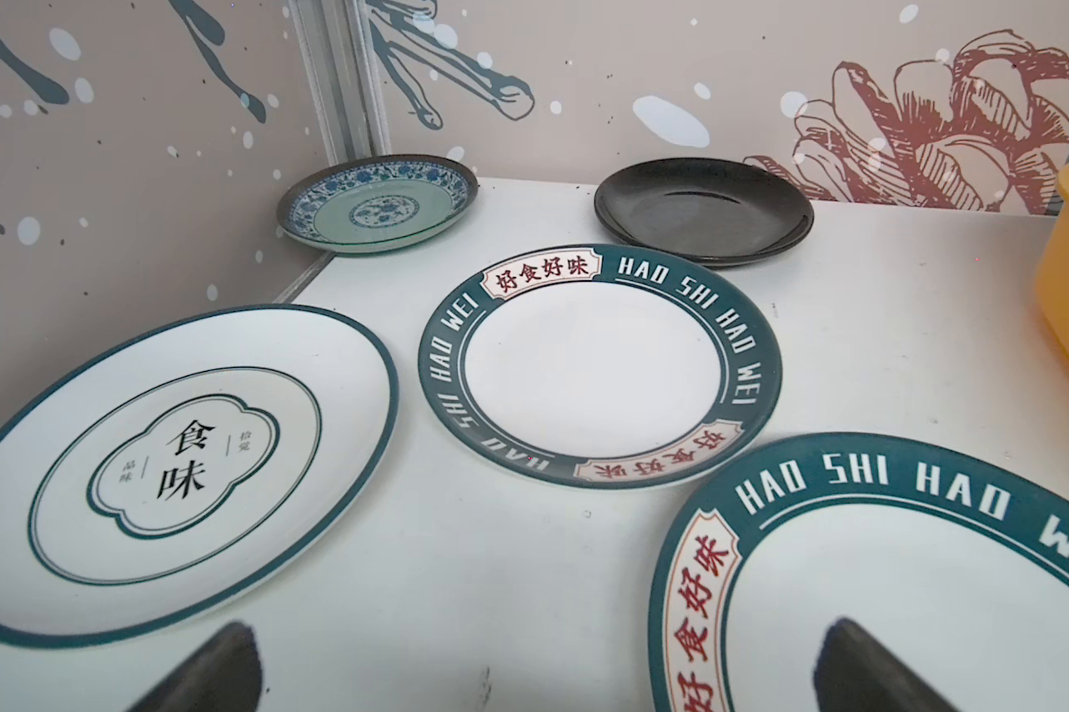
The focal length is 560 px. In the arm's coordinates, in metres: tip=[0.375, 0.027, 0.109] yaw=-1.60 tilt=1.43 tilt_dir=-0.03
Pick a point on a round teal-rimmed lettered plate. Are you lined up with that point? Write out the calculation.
Round teal-rimmed lettered plate: pixel (908, 557)
Spot straight below the gripper: below the image
Offset right in the image ≈ 0.140 m
Offset up in the image ≈ 0.077 m
Image right, in the arm's axes = (cos(yaw), sin(yaw)) = (cos(-1.60), sin(-1.60)) = (-0.029, -1.000)
Image up, in the arm's axes = (-sin(yaw), cos(yaw)) = (1.000, -0.029)
Move = offset right * image right + offset up * image up = 0.140 * (-0.029, -1.000) + 0.077 * (1.000, -0.029) = (0.073, -0.142) m
Target = tip + move = (0.375, 0.027) + (0.073, -0.142) = (0.448, -0.115) m
Distance to move = sqrt(0.073^2 + (-0.142)^2) = 0.160 m
Lined up (within 0.02 m)? 0.160 >= 0.02, so no
